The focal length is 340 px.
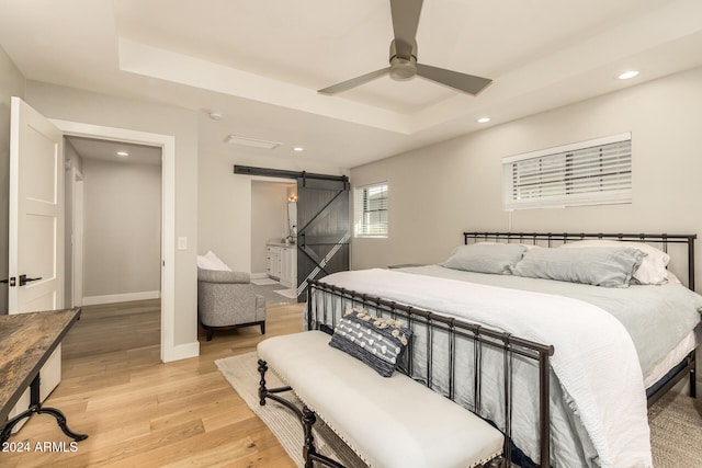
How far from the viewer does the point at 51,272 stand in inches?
106

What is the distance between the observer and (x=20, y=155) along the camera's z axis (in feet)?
7.09

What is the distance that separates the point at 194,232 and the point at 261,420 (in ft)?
6.53

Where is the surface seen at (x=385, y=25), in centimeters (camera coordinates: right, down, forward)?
(25, -152, 247)

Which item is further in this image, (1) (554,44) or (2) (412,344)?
(1) (554,44)

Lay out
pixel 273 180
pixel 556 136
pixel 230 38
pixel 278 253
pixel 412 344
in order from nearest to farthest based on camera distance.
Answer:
pixel 412 344 → pixel 230 38 → pixel 556 136 → pixel 273 180 → pixel 278 253

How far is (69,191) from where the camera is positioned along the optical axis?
4.86 metres

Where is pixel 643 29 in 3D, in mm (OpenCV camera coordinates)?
(2036, -1429, 2361)

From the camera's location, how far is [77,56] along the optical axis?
246 cm

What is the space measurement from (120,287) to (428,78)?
6.14 metres

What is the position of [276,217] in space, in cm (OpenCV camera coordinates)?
(-196, -44, 897)

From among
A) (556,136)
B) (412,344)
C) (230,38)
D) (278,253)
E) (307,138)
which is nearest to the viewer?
(412,344)

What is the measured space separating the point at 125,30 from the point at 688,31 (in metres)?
3.85

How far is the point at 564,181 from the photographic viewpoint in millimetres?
3410

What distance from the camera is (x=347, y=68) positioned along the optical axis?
3104 millimetres

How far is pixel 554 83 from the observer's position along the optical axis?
113 inches

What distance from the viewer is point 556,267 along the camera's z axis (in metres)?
2.63

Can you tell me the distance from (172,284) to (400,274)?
2249mm

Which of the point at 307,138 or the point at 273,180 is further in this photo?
the point at 273,180

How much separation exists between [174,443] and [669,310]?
10.1 feet

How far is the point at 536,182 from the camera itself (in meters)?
3.63

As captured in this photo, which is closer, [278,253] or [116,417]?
[116,417]

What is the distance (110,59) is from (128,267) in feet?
14.8
